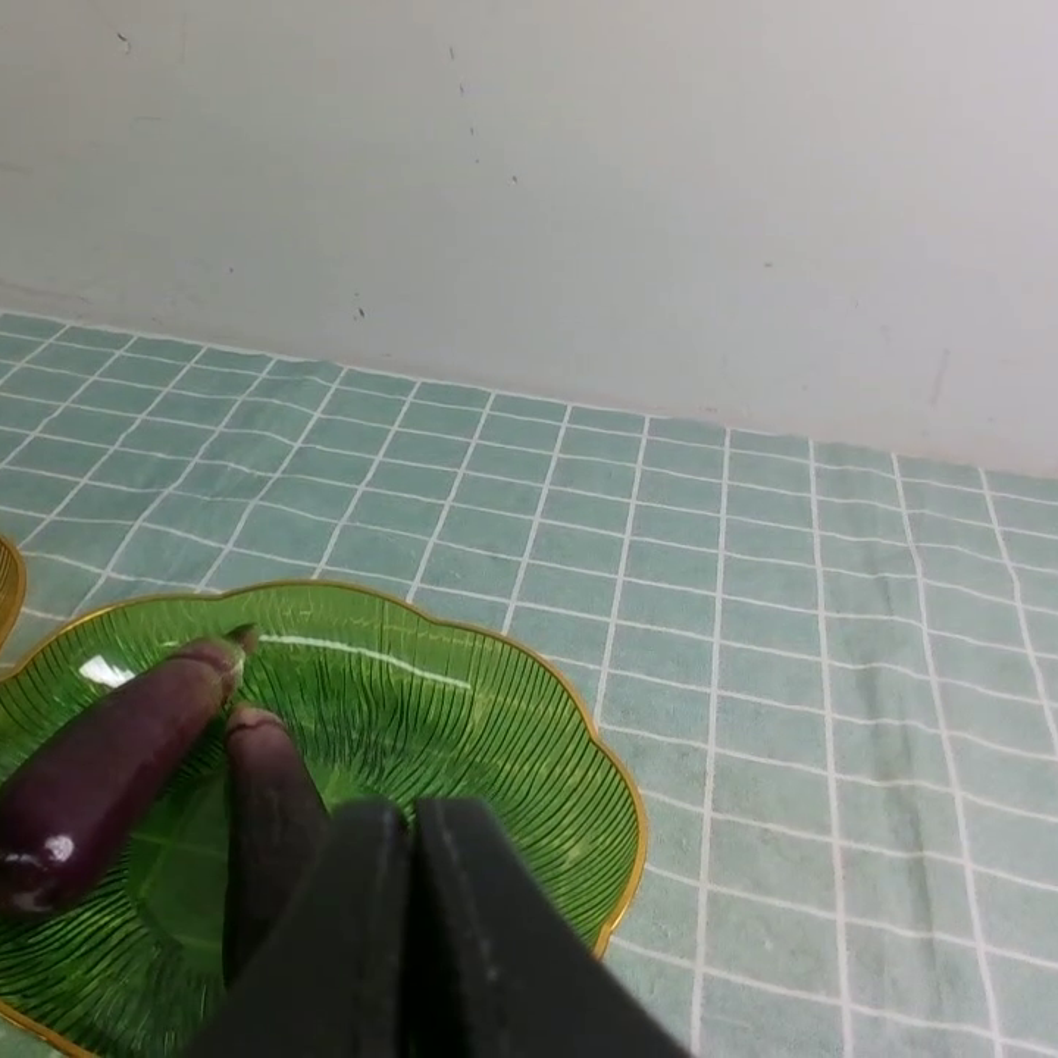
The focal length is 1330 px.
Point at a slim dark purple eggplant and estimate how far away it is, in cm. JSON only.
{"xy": [68, 805], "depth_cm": 43.9}
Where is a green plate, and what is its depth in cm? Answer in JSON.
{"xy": [428, 710], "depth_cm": 54.2}
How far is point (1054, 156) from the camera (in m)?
0.681
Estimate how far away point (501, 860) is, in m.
0.102
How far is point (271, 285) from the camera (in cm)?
84.2
